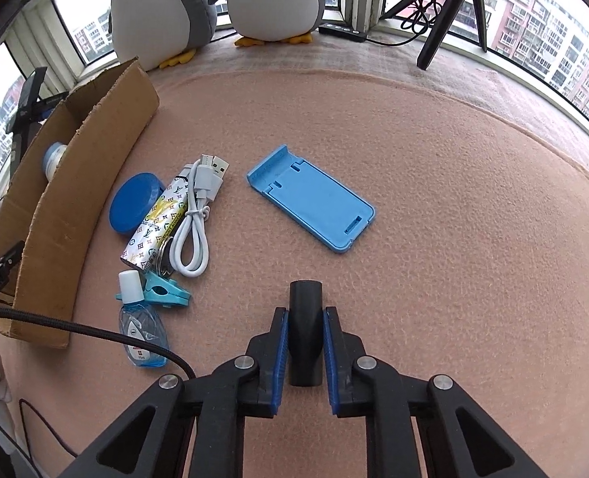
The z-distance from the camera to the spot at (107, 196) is 6.7 inches.
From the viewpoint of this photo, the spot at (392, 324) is 4.7 inches away.
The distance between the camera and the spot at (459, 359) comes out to 4.2 inches.
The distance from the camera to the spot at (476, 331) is 4.4 inches.
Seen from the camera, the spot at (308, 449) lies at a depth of 3.8 inches.
